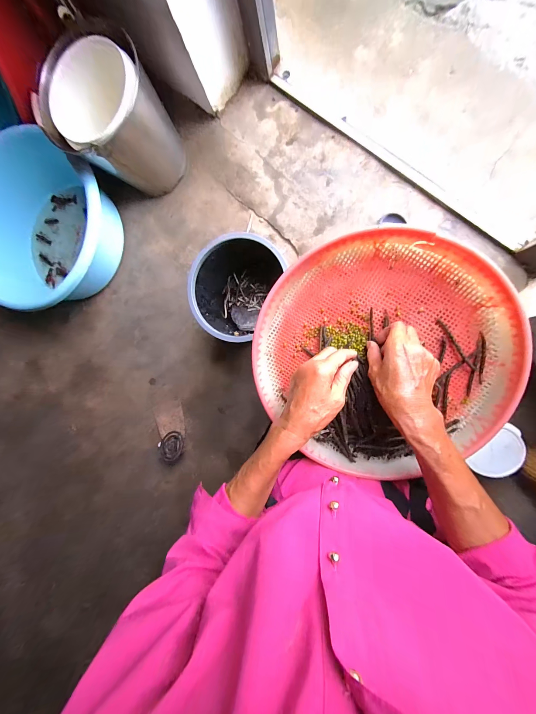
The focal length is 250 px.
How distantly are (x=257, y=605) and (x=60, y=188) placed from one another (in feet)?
4.863

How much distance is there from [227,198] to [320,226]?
34.2 cm

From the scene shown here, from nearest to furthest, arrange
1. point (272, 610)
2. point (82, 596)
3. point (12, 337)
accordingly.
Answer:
point (272, 610)
point (82, 596)
point (12, 337)

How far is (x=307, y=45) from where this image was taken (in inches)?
31.63

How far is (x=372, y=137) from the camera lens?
29.00 inches

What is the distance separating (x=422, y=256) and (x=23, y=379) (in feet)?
4.778

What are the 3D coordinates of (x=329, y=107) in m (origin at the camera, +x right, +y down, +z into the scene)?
(0.184, -0.750, 0.757)

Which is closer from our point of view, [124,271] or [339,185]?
[339,185]

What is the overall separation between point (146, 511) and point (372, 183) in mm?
1382

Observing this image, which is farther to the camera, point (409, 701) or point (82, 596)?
point (82, 596)

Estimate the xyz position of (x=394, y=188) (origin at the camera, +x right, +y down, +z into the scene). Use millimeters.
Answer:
(370, -492, 736)

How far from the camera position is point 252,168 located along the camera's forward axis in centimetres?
83.3

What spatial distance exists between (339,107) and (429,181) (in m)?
0.348

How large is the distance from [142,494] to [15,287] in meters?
0.917

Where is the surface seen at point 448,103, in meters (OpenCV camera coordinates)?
(0.517, -0.725, 0.723)

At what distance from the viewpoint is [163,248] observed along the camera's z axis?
3.047 feet

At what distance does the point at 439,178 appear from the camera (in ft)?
2.347

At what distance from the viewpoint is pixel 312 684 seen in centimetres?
14.6

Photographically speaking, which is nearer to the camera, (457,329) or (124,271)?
(457,329)

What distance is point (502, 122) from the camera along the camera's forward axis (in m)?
0.711

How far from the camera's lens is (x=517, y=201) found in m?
0.709

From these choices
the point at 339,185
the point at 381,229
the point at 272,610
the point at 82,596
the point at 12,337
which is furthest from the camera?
the point at 12,337

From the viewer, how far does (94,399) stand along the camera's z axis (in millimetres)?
1068
